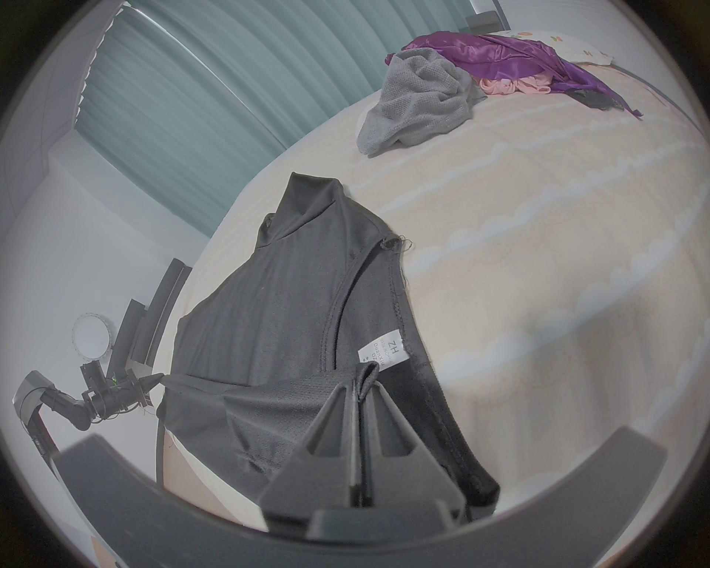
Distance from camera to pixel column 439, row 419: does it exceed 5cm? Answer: Yes.
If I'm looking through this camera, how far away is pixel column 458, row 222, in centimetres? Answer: Its depth is about 13.3cm.
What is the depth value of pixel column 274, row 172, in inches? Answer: Somewhere near 27.2in.
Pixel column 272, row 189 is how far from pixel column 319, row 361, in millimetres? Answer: Close to 559mm.
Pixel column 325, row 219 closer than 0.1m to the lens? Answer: No.
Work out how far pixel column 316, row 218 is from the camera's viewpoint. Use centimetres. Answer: Around 24.6cm.
